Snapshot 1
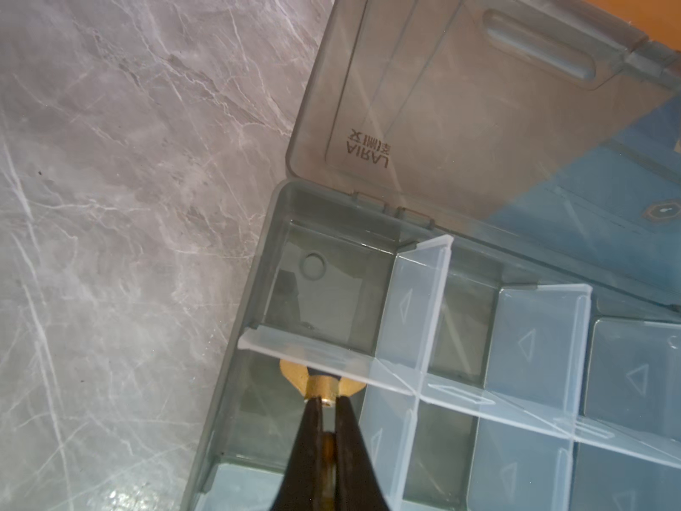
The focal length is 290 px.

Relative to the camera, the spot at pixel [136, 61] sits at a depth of one hundred fifty-nine millimetres.
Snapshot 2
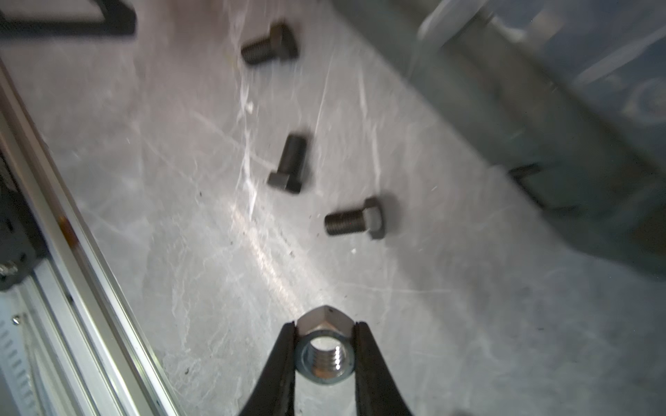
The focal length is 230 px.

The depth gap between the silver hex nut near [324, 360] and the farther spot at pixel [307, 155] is eighty-eight millimetres.
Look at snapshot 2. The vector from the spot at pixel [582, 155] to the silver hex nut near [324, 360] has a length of one hundred eighty-seven millimetres.
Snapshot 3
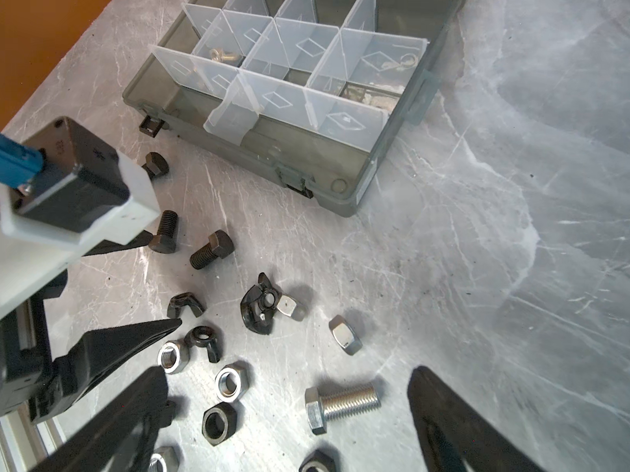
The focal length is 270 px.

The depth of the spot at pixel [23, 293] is one hundred nine millimetres.
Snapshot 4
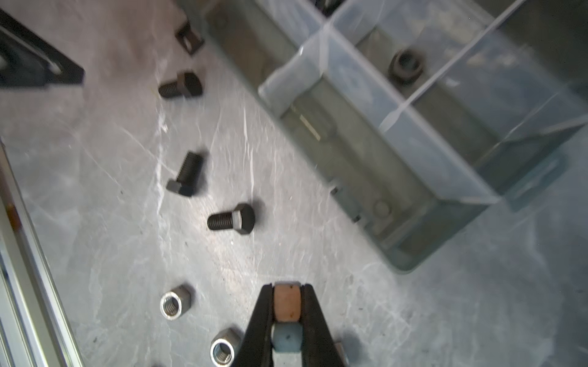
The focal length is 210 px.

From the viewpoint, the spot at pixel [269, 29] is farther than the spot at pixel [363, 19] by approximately forty-three millimetres.
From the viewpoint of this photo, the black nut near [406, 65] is one hundred seventy-four millimetres away.
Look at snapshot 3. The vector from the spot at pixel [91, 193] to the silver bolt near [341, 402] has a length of one hundred eighty-six millimetres.
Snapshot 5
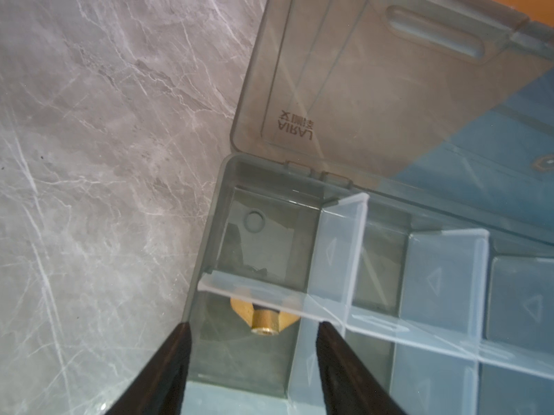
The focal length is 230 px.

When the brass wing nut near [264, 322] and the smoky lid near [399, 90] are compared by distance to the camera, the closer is the brass wing nut.
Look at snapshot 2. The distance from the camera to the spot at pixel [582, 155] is one hundred forty-three millimetres.
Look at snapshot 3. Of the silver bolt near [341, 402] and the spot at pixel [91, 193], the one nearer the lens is the spot at pixel [91, 193].
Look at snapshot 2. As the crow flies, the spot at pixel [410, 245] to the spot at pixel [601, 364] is one hundred twenty-seven millimetres.
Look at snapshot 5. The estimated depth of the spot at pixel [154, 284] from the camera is one hundred fifty-two millimetres.
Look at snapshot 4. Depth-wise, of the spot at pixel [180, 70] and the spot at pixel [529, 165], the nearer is the spot at pixel [529, 165].
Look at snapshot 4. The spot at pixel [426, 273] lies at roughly one hundred sixty-eight millimetres from the camera.
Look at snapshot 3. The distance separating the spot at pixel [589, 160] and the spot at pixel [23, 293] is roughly three hundred sixty millimetres.
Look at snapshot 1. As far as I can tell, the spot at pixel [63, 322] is one hundred forty millimetres from the camera.
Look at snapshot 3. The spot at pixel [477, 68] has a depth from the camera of two hundred fifty-seven millimetres.
